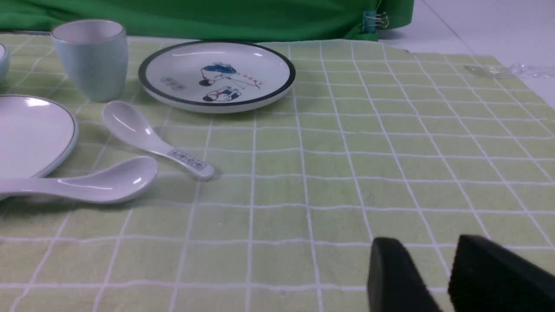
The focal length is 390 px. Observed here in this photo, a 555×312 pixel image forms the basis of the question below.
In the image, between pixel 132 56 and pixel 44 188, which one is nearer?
pixel 44 188

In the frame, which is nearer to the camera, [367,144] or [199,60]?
[367,144]

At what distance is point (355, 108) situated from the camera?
1.575 ft

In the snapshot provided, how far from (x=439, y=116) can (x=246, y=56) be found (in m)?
0.274

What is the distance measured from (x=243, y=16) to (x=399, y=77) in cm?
25.5

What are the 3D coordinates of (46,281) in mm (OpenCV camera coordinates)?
(-162, 80, 266)

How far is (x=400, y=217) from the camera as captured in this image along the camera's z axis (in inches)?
13.11

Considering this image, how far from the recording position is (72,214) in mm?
318

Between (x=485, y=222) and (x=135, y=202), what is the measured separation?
29.5 centimetres

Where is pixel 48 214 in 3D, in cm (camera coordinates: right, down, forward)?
(-19.0, 4.1, 31.6)

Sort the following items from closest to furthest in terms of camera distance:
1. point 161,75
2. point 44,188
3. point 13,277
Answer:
point 13,277 → point 44,188 → point 161,75

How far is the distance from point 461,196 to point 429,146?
80 millimetres

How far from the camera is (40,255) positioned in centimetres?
28.4

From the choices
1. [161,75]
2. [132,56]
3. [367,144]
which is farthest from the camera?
[132,56]

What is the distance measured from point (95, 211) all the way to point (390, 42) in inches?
21.16

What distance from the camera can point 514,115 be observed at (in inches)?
18.97

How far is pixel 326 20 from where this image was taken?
24.77 inches

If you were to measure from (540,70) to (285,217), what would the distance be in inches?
19.83

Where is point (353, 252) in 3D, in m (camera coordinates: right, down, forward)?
(0.052, 0.068, 0.299)

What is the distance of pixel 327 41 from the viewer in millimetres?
662

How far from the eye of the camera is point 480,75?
1.880 ft

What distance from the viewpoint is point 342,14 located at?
62.5 cm

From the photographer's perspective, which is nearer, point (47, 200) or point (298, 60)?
point (47, 200)
